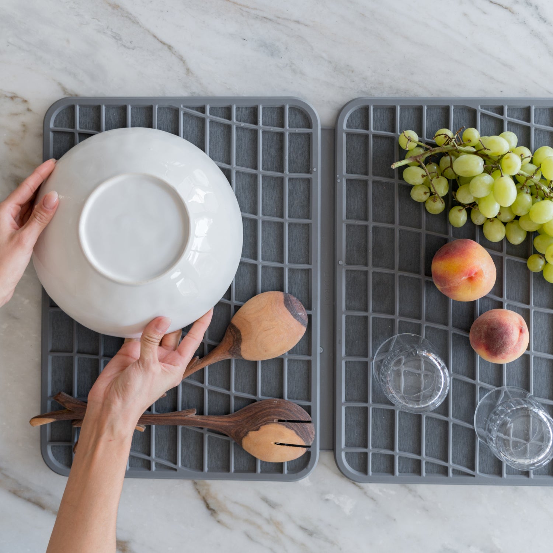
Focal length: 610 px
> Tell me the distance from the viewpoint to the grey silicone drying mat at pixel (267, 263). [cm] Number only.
72.3
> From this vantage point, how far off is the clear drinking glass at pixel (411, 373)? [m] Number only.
0.705
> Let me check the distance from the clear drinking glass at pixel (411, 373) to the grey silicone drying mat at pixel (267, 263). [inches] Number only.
8.3
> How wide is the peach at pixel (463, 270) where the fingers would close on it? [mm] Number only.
74
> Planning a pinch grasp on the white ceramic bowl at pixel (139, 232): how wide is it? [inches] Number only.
8.0
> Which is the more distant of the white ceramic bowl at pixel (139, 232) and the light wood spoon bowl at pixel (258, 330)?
light wood spoon bowl
